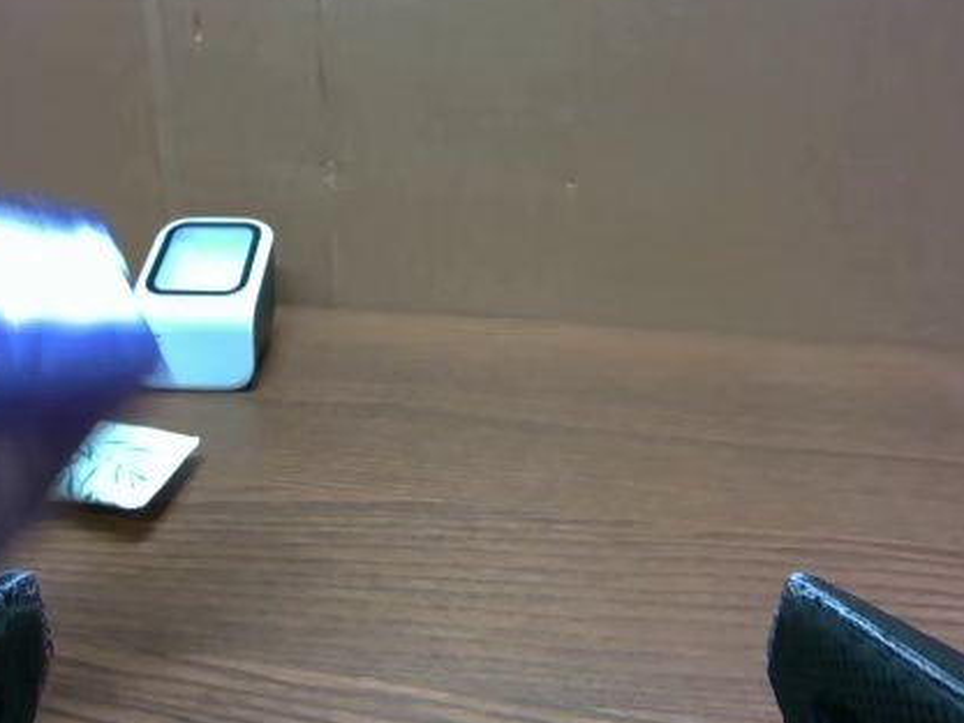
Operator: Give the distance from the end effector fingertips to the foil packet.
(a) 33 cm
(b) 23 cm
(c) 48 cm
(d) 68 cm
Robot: a
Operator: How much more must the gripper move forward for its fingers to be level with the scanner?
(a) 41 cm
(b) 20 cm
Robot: a
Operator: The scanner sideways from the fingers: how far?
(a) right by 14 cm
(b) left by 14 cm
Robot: b
